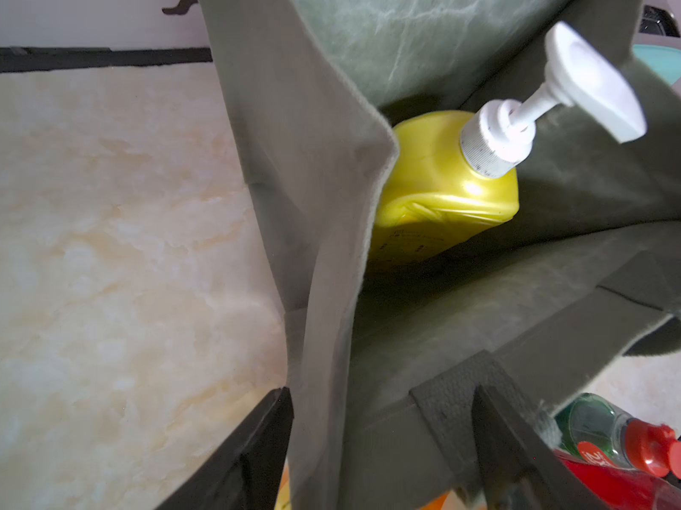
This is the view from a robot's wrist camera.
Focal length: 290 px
Suppose the photo fades out column by column, beginning on the left. Is the big yellow bottle located at [451, 186] gone before the middle of the picture? no
With the camera turning leftward, would whatever is at the centre of the current view leave the shot earlier or later than the bag located at [604, 277]? later
To bring the white pump into the middle of the view after focusing on the big yellow bottle located at [451, 186], should I tell the operator to pan right or left? right
A robot ignoring depth compares the image sizes of the white pump and the big yellow bottle located at [451, 186]. Would it underestimate or overestimate the true size of the white pump relative to the big yellow bottle located at [451, 186]? overestimate
Suppose you stand behind the camera facing the same way. Which shoulder, right or left, is the white pump closer to? right
If the image is covered over from the top downward, is the white pump hidden before the big yellow bottle located at [451, 186]? yes
